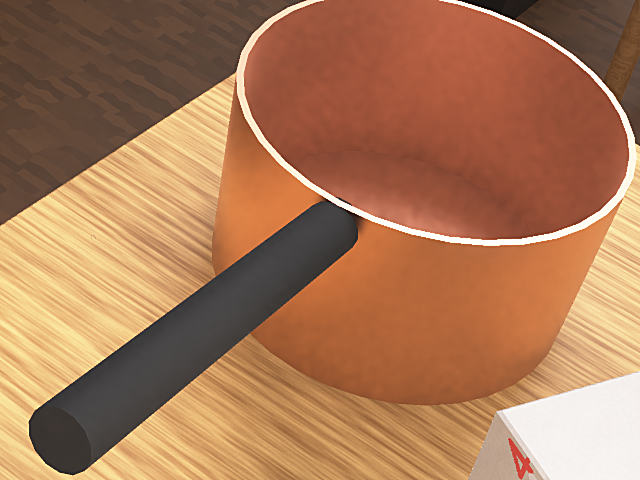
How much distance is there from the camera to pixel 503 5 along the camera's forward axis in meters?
2.041

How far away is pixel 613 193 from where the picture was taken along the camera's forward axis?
58.3 cm

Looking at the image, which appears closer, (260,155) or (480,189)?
(260,155)

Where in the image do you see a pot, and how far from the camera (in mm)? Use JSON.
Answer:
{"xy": [403, 154], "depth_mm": 695}

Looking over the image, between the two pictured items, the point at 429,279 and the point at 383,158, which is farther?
the point at 383,158

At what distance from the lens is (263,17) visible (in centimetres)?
200.2

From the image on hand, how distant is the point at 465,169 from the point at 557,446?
403 mm

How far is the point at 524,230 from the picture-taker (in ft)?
2.200

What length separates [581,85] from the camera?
62.0cm

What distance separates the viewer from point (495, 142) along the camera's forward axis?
67.1 cm

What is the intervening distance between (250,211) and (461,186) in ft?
0.532

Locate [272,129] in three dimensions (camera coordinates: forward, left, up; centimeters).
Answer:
(65.1, 2.2, 5.2)

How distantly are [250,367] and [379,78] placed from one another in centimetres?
16.7

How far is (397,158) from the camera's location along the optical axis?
0.694 m

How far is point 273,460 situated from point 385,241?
0.327 ft

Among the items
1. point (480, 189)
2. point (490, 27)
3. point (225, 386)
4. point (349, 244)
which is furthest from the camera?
point (480, 189)

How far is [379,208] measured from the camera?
663 mm

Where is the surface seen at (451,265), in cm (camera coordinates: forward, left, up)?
(52.2, -5.0, -1.0)
